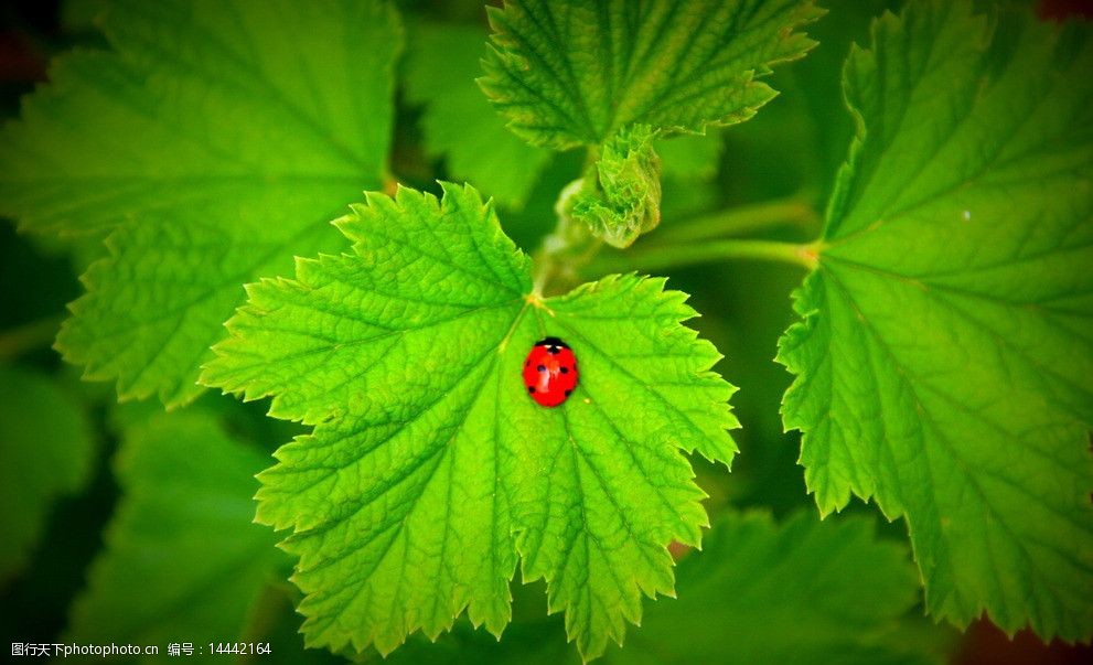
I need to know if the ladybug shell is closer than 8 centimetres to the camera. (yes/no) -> No
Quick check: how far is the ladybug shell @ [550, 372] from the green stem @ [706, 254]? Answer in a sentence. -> The ladybug shell @ [550, 372] and the green stem @ [706, 254] are 3.1 centimetres apart.
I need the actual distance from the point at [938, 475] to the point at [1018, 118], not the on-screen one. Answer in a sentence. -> A straight line from the point at [938, 475] to the point at [1018, 118] would be 4.0 centimetres long.
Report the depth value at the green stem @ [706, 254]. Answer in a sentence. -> Measured from the camera, the green stem @ [706, 254] is 12.1 centimetres away.
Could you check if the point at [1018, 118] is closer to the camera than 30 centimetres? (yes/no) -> Yes
